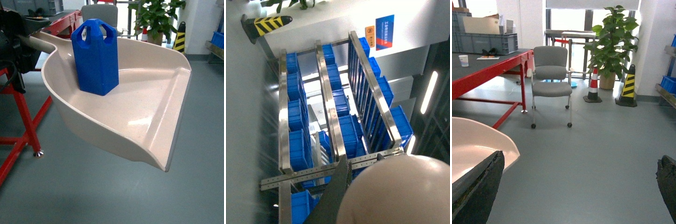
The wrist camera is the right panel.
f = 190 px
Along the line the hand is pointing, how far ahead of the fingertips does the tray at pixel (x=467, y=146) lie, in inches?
7.1
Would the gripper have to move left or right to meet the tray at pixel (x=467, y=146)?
left
